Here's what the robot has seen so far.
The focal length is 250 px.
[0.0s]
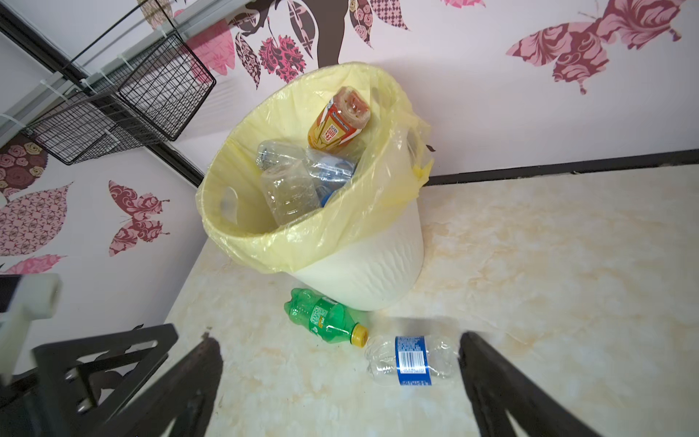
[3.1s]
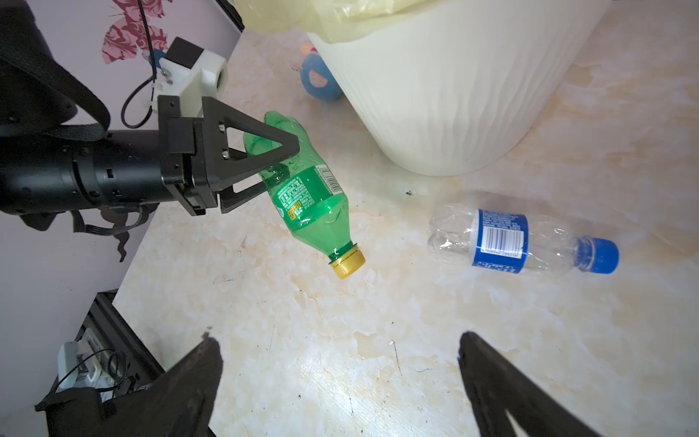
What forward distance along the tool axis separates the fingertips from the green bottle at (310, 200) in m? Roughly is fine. 0.13 m
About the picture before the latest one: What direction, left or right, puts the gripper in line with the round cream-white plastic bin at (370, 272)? Right
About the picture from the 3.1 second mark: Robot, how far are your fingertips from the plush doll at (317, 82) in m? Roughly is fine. 0.37 m
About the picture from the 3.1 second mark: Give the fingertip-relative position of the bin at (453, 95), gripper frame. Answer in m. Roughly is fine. Right: 0.08 m, up: 0.08 m, forward: 0.13 m
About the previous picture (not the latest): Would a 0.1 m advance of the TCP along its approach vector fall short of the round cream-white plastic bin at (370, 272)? Yes
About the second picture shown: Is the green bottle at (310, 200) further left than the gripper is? Yes
